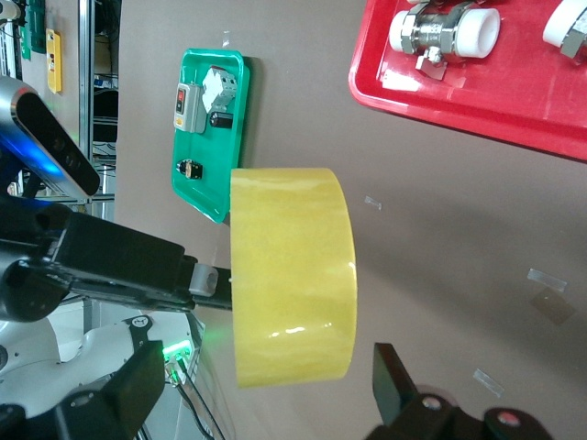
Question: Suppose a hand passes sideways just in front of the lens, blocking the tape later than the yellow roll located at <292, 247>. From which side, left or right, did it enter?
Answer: left

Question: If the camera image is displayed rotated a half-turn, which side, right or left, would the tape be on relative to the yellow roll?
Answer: left

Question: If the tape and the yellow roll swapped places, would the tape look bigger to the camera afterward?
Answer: yes

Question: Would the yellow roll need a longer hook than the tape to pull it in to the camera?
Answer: no

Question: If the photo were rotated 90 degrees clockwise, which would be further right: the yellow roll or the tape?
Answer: the yellow roll

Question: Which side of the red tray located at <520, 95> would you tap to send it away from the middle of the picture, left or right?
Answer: left

